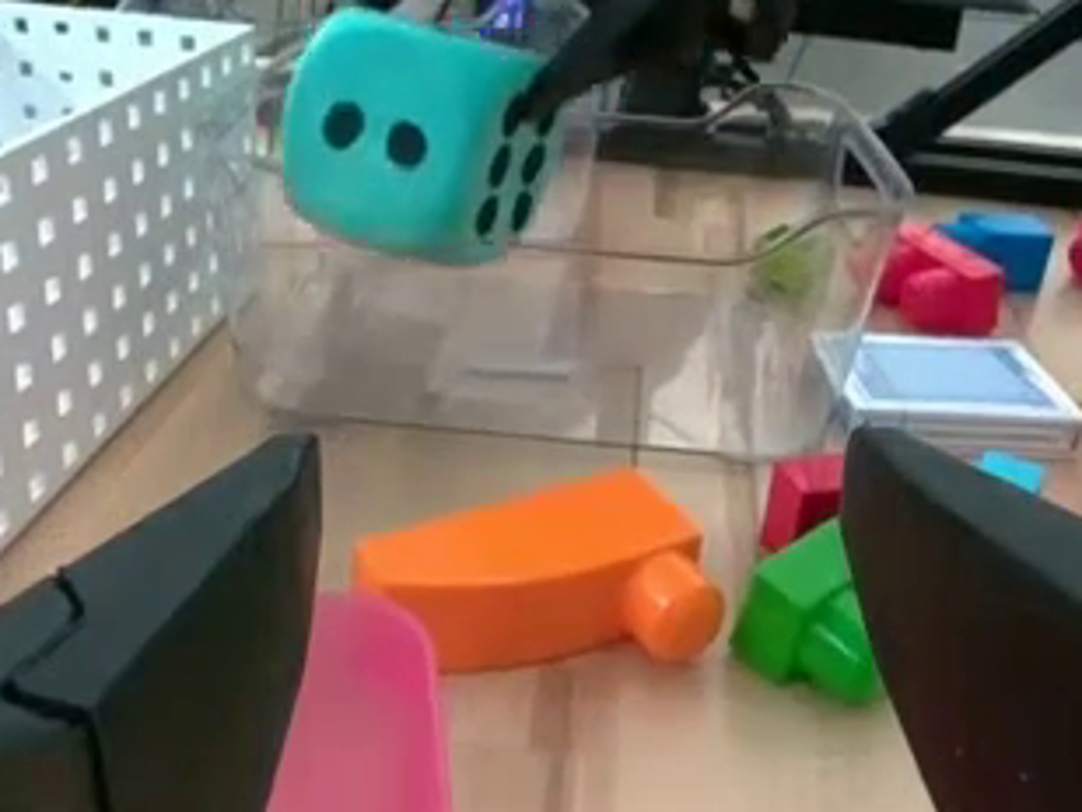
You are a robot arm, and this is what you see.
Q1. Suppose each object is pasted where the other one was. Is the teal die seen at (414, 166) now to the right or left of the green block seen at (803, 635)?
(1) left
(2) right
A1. 2

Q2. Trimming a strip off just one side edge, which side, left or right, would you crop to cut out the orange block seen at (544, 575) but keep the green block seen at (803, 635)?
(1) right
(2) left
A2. 2

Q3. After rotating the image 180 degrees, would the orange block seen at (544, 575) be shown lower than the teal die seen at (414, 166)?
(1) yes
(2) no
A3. 2

